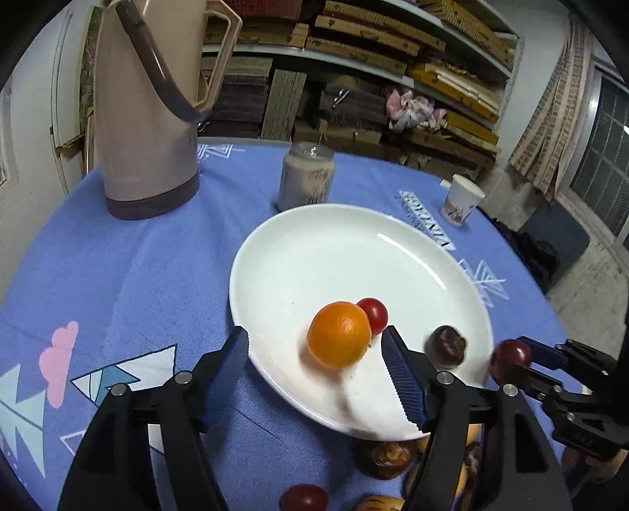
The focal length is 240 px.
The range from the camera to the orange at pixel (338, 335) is 14.3 cm.
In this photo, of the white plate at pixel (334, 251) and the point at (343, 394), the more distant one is the white plate at pixel (334, 251).
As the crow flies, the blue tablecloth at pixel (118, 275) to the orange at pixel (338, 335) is 22.5 cm.
